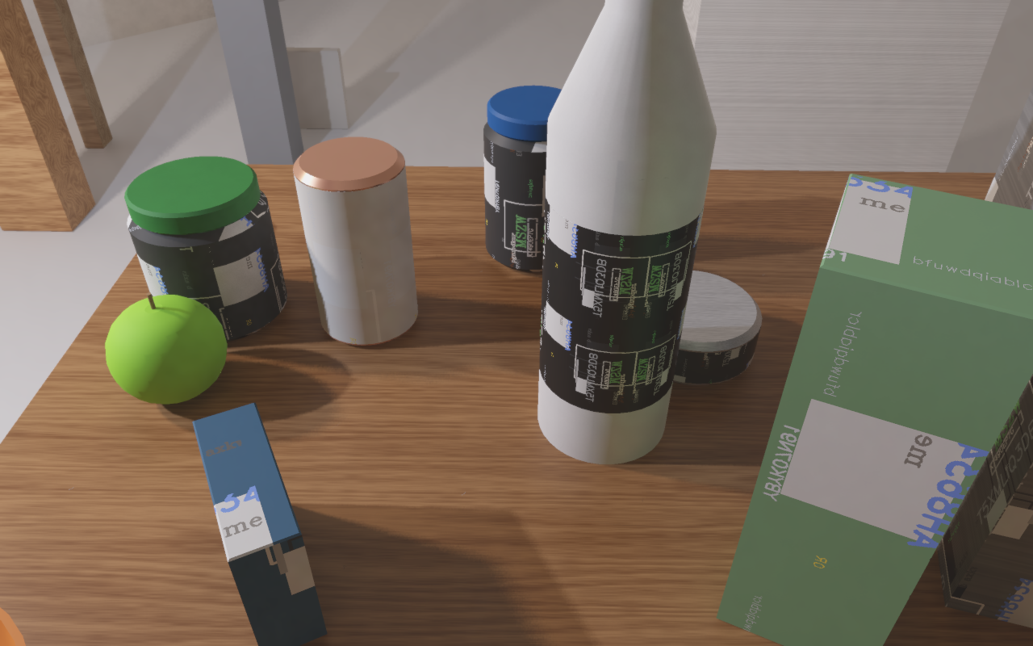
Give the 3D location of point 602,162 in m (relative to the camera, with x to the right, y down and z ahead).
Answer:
(0.036, -0.067, 0.331)

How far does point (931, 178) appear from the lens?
715mm

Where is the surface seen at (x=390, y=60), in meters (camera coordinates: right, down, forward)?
(-0.507, -1.055, 3.157)

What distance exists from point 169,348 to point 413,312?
155 mm

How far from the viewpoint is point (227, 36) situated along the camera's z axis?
7.070 feet

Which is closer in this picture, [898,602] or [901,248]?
[901,248]

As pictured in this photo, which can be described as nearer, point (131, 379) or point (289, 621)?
point (289, 621)

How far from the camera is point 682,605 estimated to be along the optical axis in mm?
373

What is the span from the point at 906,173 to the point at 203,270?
24.00 inches

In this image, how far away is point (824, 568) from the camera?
0.32 metres

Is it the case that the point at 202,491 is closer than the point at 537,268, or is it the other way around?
the point at 202,491

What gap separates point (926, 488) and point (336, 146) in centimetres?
36.6

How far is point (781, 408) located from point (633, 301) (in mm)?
106

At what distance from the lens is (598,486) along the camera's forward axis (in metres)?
0.43

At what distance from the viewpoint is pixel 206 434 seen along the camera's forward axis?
35.5cm

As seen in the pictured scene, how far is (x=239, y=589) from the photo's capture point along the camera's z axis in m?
0.32

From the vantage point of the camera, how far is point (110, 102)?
110.14 inches
